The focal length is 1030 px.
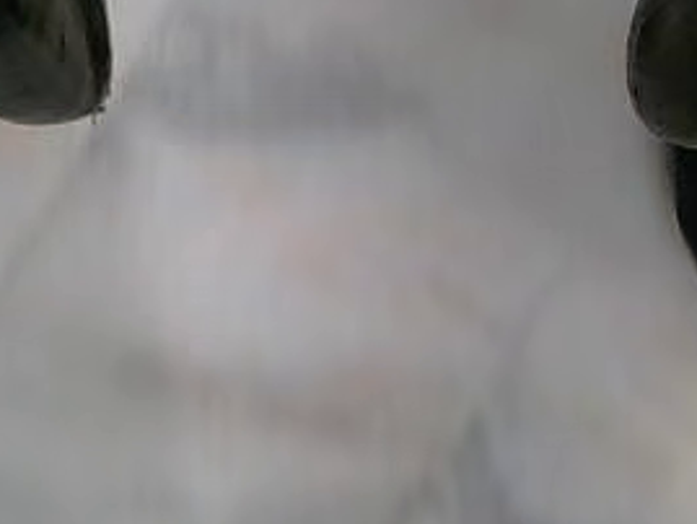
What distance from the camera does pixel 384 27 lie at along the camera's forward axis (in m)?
0.64

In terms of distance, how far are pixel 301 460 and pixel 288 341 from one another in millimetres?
86

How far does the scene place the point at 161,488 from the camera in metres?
0.72

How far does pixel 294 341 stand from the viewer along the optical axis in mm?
699

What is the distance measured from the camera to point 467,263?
696mm

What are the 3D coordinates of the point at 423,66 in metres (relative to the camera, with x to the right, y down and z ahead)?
(0.049, -0.126, 0.658)

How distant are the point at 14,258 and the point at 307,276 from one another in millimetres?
192

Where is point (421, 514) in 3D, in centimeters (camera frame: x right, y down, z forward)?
(5.1, 17.7, 73.6)

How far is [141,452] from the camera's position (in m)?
0.71

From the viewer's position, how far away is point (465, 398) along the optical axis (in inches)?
28.25

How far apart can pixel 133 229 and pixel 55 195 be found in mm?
54

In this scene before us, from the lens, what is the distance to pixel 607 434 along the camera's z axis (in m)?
0.73

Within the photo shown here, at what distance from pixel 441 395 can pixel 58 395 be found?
0.852 feet

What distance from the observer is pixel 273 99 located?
0.66 metres

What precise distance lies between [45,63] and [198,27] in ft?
1.89

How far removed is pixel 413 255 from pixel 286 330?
99 mm

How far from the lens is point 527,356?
714 mm

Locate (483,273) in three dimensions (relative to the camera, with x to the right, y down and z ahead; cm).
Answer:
(9.1, 0.7, 69.8)
